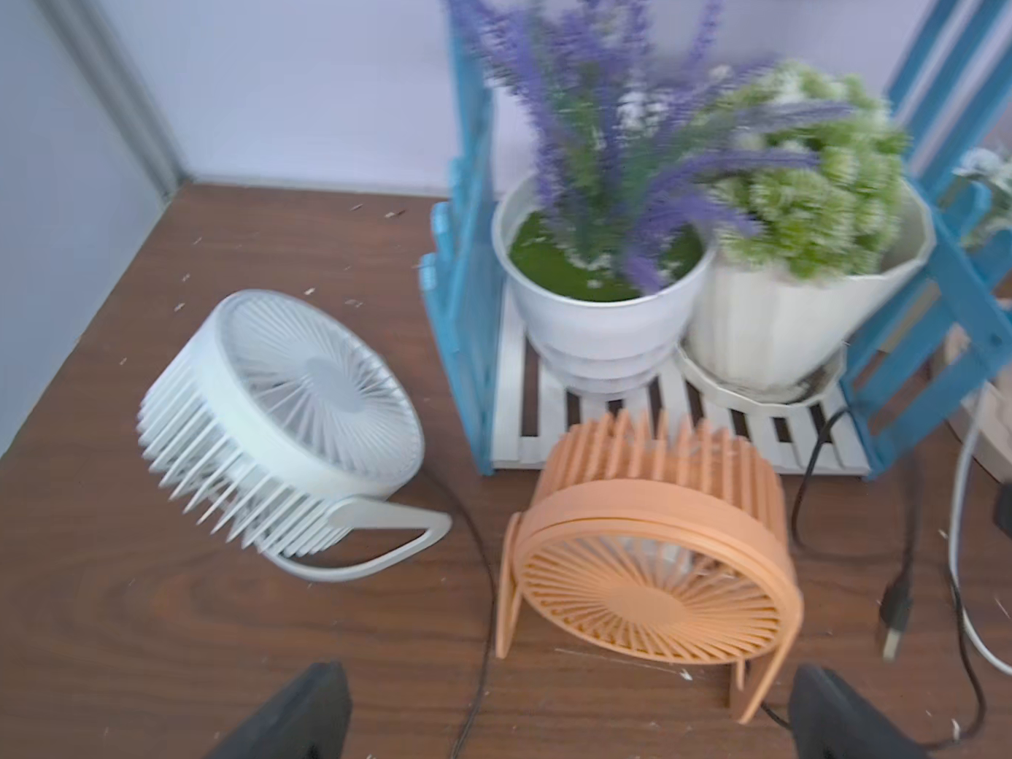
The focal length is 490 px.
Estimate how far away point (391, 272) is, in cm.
46.6
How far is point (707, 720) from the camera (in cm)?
28.6
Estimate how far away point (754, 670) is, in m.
0.26
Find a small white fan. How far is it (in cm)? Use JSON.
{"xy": [279, 427], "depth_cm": 22.9}
